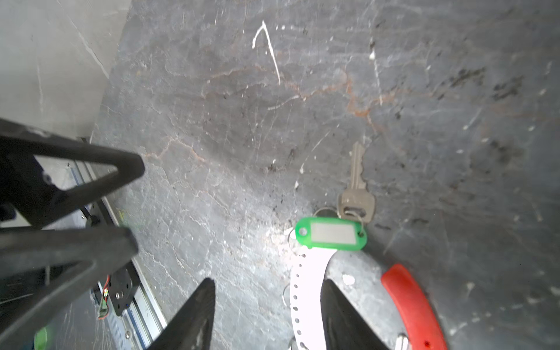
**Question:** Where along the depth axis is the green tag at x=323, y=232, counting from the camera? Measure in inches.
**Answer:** The green tag at x=323, y=232 sits about 5.4 in away.

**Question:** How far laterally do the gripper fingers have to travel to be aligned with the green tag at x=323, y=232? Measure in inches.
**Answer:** About 1.6 in right.

